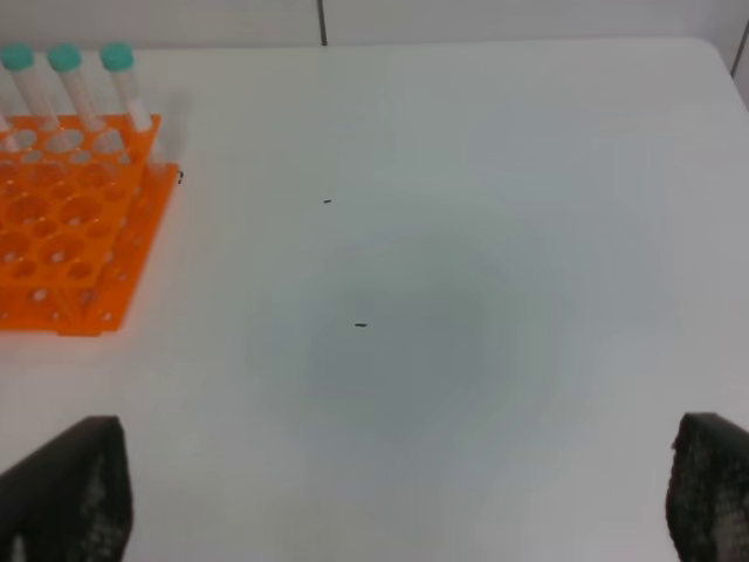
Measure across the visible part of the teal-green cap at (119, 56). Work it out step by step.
True size ~ 2.1 cm
Edges: (102, 60), (131, 54)
Apparent size = sqrt((131 - 102)**2 + (60 - 54)**2) = 30 px
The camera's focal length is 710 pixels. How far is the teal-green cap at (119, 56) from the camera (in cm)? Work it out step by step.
Distance from the camera = focal length * true size / apparent size = 710 * 2.1 / 30 = 49.7 cm
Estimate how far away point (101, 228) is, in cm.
47.8
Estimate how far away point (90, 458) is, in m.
0.103
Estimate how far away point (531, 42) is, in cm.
69.5
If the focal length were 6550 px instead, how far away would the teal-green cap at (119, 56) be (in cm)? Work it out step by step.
Distance from the camera = focal length * true size / apparent size = 6550 * 2.1 / 30 = 458.5 cm
